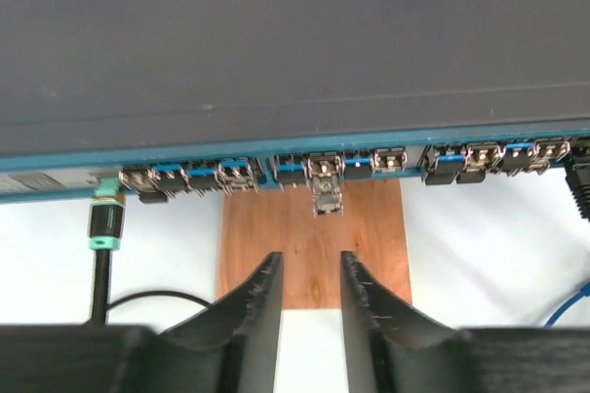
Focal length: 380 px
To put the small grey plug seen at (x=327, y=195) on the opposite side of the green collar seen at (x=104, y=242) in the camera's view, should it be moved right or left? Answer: left
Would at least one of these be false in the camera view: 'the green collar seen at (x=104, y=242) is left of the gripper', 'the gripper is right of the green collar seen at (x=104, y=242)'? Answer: no
